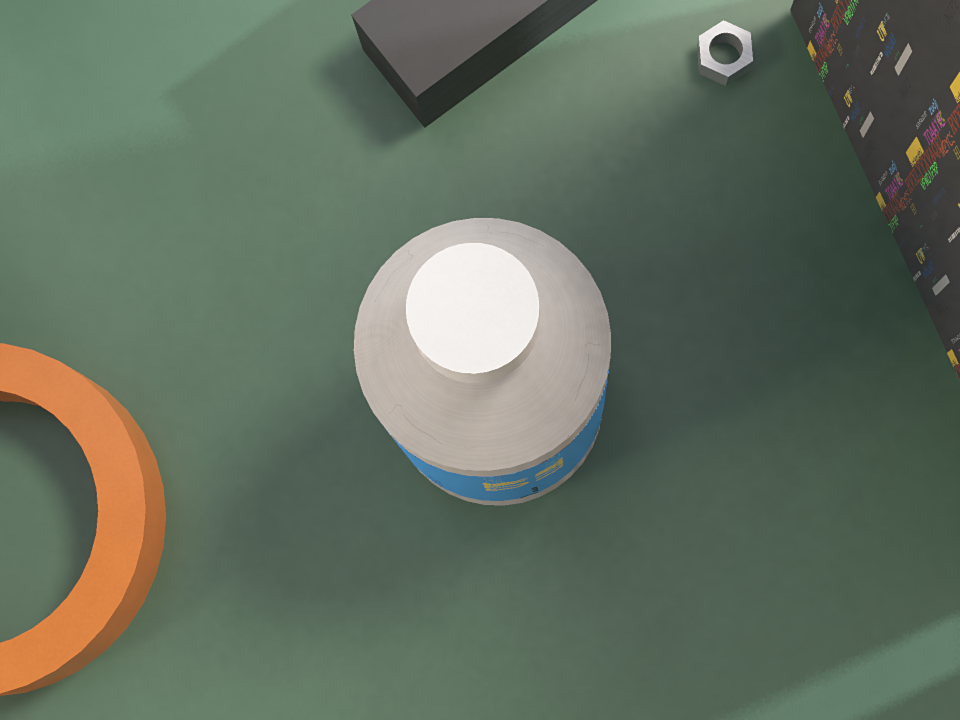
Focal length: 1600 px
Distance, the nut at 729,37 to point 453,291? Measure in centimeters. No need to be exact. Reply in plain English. roughly 19 centimeters
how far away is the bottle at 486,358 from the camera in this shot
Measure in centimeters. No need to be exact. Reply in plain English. The bottle at 486,358 sits about 36 centimeters away.
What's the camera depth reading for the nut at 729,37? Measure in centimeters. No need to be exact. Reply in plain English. I'd say 50 centimeters.
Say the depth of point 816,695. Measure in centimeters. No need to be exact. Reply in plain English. I'd estimate 47 centimeters.
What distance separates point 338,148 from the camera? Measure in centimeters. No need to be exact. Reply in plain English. Depth: 51 centimeters.
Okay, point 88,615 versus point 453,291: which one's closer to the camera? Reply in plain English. Point 453,291, by the look of it.
